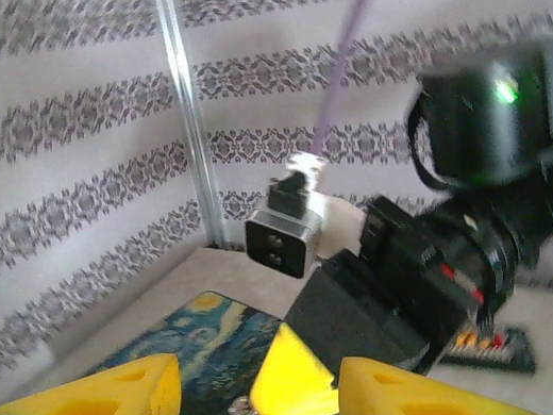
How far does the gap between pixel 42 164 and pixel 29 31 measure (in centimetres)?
18.7

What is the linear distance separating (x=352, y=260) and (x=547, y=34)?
0.54 m

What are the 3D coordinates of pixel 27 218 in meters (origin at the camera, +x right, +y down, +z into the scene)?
(-0.363, 0.016, 0.588)

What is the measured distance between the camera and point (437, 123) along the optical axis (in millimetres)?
225

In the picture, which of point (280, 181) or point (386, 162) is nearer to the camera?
point (280, 181)

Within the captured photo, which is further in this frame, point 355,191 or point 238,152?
point 238,152

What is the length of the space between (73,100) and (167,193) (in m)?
0.26

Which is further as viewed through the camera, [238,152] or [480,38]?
[238,152]

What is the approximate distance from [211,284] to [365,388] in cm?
71.9

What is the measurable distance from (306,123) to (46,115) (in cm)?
43.0

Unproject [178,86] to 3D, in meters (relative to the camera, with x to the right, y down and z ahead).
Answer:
(-0.198, -0.242, 0.842)

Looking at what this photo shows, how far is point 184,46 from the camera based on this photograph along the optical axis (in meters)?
0.82

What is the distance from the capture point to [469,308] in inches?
6.46

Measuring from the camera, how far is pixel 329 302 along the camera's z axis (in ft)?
0.62

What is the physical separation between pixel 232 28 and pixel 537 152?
0.65 meters

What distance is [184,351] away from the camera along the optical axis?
47.7 centimetres

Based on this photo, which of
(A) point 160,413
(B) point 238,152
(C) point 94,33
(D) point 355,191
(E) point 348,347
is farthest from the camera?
(B) point 238,152

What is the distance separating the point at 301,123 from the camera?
2.550 ft

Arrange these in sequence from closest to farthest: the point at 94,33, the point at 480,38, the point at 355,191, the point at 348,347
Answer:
the point at 348,347 → the point at 480,38 → the point at 94,33 → the point at 355,191

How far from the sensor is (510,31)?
0.58m

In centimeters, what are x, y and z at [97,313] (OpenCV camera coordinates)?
(-30.9, 18.3, 69.9)

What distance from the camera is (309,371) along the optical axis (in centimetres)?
17.0

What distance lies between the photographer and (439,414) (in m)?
0.07
